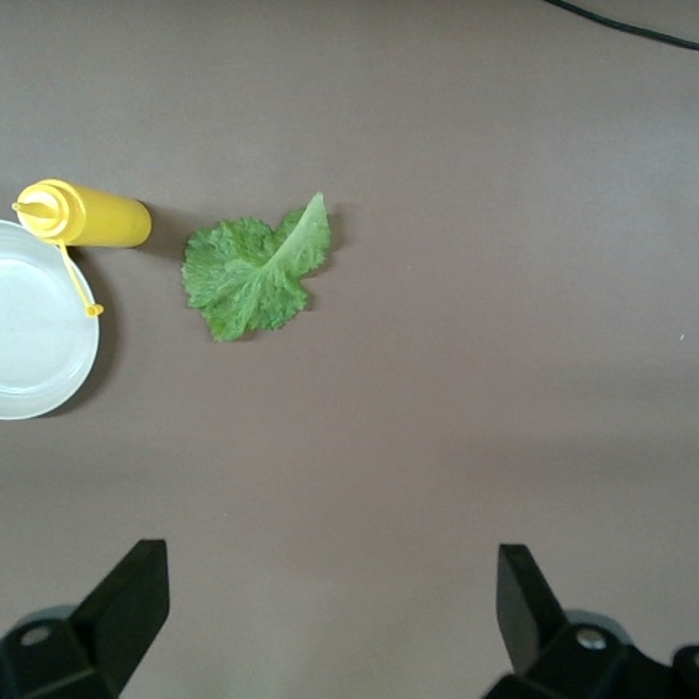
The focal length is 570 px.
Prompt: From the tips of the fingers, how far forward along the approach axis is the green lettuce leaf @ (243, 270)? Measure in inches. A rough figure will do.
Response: 15

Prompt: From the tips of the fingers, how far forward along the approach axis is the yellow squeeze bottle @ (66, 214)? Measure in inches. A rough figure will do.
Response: 10

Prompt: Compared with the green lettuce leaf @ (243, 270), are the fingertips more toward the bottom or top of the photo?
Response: bottom

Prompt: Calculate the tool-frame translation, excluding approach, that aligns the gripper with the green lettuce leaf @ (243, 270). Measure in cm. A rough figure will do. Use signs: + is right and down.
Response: -11, -9

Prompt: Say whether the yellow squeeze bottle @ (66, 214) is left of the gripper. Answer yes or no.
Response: yes

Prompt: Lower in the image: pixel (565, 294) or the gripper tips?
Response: the gripper tips

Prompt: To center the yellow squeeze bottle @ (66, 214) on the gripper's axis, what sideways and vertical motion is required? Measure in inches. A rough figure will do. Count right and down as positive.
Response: -8, -5

